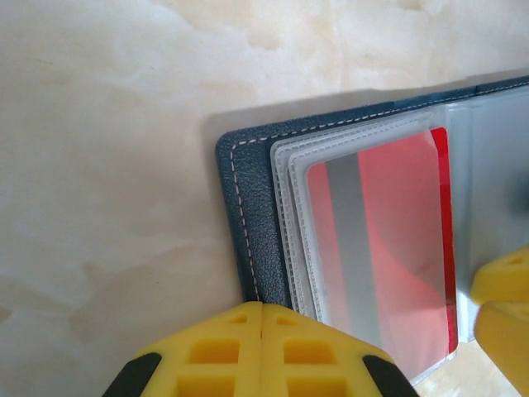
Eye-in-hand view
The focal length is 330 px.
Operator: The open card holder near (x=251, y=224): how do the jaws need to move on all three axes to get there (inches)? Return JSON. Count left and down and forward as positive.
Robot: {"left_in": 0.1, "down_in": -1.1, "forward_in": 0.2}
